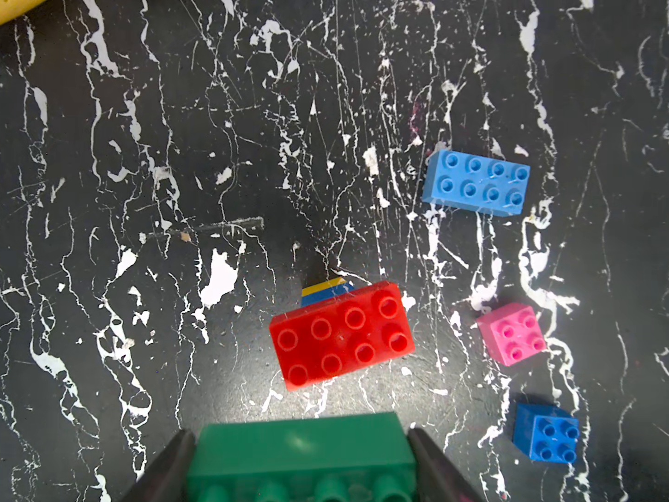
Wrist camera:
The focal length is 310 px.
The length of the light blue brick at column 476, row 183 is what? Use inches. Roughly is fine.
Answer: 3
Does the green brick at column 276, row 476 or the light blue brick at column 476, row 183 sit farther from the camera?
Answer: light blue brick
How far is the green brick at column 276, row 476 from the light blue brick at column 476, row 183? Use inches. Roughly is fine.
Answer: 8
